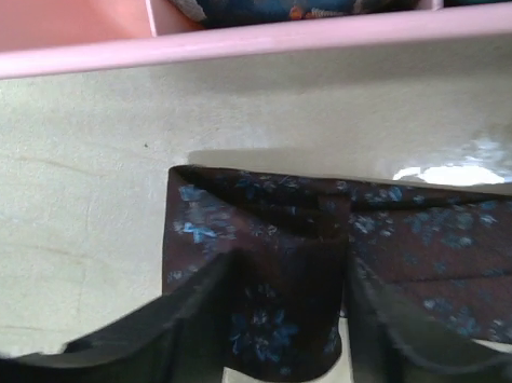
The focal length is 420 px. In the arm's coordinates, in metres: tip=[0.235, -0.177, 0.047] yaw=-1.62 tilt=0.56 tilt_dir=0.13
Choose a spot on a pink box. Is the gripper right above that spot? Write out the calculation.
Pink box: pixel (62, 7)
Where the gripper would land: (289, 266)
Gap right in the picture ≈ -0.078 m
Gap up in the picture ≈ 0.085 m
Picture right, in the arm's axes = (cos(yaw), sin(yaw)) = (cos(-1.62), sin(-1.62)) = (-0.049, -0.999)
Picture up, in the arm's axes = (-sin(yaw), cos(yaw)) = (0.999, -0.049)
Move = gap right × picture right + gap up × picture up = -0.078 × (-0.049, -0.999) + 0.085 × (0.999, -0.049) = (0.089, 0.074) m
Target = tip + move = (0.235, -0.177) + (0.089, 0.074) = (0.324, -0.103) m
Length of the move = √(0.089² + 0.074²) = 0.116 m
Lined up (within 0.02 m)? 0.116 ≥ 0.02, so no
